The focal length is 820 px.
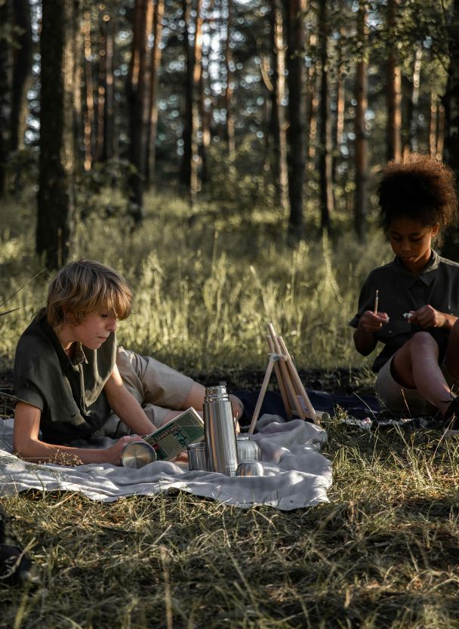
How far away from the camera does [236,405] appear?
464 cm

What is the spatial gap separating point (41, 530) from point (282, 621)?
1021 millimetres

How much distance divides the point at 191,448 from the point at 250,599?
1.29 metres

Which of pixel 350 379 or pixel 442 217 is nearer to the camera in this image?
pixel 442 217

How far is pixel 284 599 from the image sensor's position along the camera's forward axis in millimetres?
2275

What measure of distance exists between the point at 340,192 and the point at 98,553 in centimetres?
1834

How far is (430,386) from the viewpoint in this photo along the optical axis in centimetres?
390

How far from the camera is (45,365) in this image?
3.61 meters

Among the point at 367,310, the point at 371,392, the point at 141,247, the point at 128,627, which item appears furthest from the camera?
the point at 141,247

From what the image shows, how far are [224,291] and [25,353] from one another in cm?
461

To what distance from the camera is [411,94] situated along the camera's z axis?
1677 cm

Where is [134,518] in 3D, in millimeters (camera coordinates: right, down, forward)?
(-342, 735, 2969)

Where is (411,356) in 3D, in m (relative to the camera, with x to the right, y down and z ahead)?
(0.89, 0.21, 4.04)

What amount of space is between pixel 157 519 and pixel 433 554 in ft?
3.20

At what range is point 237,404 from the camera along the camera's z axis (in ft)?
15.3

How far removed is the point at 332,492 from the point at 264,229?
34.9 feet

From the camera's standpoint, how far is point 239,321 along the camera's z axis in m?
6.75

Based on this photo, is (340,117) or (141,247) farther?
(340,117)

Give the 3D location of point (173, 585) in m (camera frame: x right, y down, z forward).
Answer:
(-0.16, 0.78, 2.38)

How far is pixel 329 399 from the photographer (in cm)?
488

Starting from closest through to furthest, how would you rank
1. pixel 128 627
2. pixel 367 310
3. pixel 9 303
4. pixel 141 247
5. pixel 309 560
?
pixel 128 627
pixel 309 560
pixel 367 310
pixel 9 303
pixel 141 247

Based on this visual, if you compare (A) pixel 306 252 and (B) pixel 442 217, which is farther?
(A) pixel 306 252

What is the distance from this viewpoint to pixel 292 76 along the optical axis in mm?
11719
